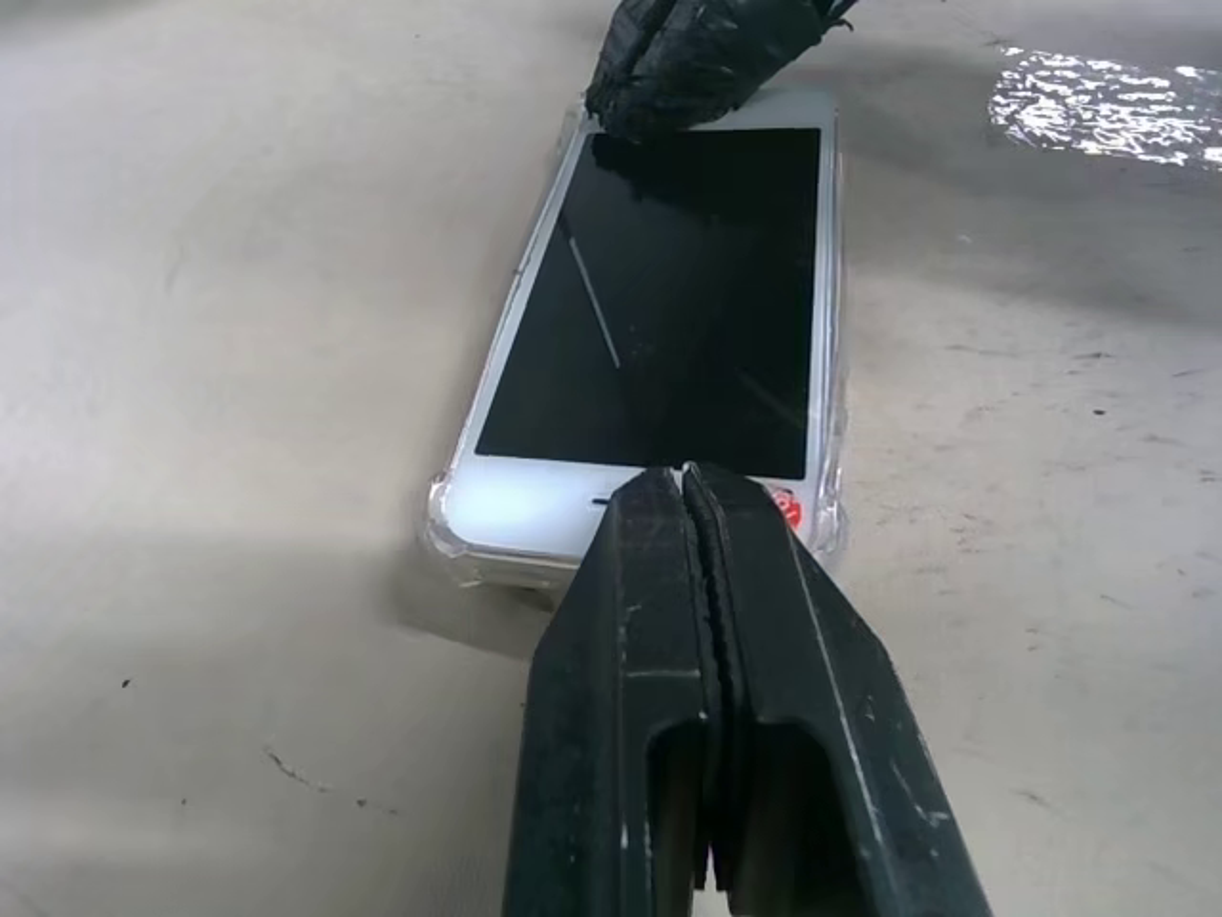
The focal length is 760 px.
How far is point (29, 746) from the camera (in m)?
0.100
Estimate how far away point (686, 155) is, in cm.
16.3
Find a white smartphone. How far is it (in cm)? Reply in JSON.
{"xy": [657, 318], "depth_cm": 13.5}
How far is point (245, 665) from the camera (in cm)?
10.7
